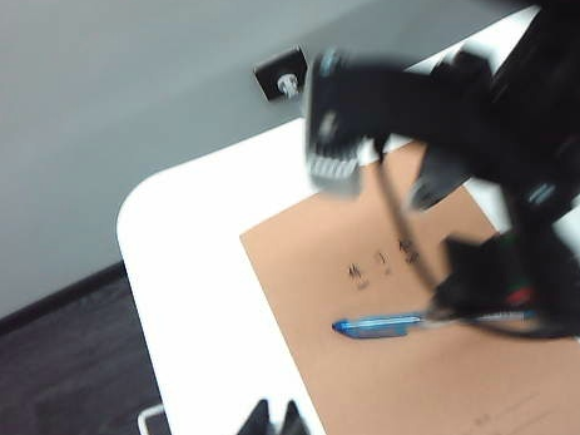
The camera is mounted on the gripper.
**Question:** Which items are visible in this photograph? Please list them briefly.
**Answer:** Table, orange-brown sheet, blue pen, wall socket, robotic arm parts

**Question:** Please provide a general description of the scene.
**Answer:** A white table with a rounded corner stands beside a grey wall, above a dark floor. An orange-brown sheet with some dark markings lies on the table, with a blue pen over it. Blurry black robotic equipment extends into view from the right.

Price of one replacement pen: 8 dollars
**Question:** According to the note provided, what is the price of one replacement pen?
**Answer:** The price of one replacement pen is 8 dollars.

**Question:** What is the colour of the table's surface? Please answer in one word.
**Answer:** White

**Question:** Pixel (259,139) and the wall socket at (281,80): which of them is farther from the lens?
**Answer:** wall socket at (281,80)

